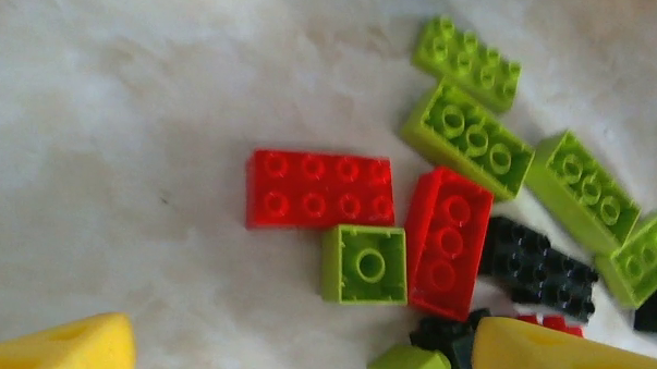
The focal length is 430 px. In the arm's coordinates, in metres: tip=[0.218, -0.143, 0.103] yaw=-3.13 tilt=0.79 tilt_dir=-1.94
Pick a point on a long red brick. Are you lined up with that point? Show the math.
Long red brick: at (320, 189)
Spot straight below the gripper: (226, 316)
Error right in the picture ~ 0.033 m
Error up in the picture ~ 0.052 m
Picture right, in the arm's axes = (cos(yaw), sin(yaw)) = (cos(-3.13), sin(-3.13)) = (-1.000, -0.012)
Picture up, in the arm's axes = (-sin(yaw), cos(yaw)) = (0.012, -1.000)
Move = error right * picture right + error up * picture up = 0.033 * (-1.000, -0.012) + 0.052 * (0.012, -1.000) = (-0.032, -0.052) m
Target = tip + move = (0.218, -0.143) + (-0.032, -0.052) = (0.186, -0.195) m
Distance to move = sqrt((-0.032)**2 + (-0.052)**2) = 0.061 m
Lined up (within 0.02 m)? 0.061 >= 0.02, so no
